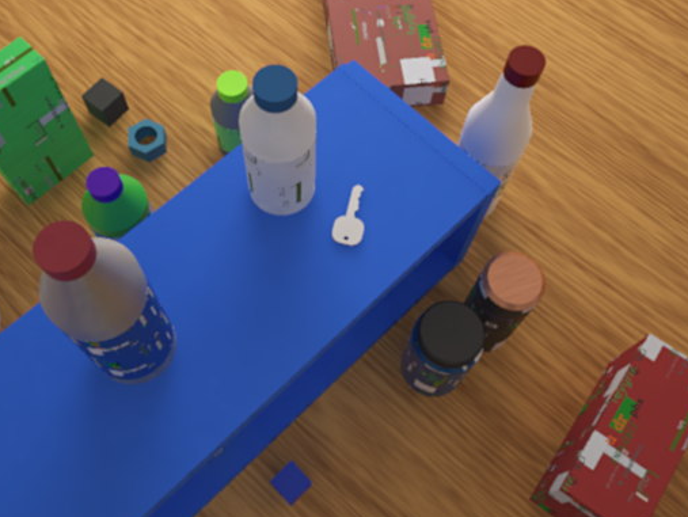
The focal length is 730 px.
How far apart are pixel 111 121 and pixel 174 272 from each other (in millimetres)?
317

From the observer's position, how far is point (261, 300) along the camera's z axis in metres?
0.56

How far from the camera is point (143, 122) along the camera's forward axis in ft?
2.60

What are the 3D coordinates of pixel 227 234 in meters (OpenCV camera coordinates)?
(-0.094, -0.020, 0.585)

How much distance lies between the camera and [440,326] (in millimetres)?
616

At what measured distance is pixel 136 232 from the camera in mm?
582

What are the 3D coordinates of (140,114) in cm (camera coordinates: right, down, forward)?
(-23.2, -16.4, 82.1)

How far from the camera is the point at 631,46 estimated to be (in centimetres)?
88.7

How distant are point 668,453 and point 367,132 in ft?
1.18

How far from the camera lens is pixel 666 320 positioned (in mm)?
752

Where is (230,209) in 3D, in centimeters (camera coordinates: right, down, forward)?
(-9.3, -4.0, 59.3)

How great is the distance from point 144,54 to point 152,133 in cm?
11.5

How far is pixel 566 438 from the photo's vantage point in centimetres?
69.0

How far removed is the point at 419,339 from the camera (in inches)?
24.09

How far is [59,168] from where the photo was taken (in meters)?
0.77

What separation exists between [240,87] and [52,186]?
24.1 centimetres

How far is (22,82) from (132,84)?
0.20 m
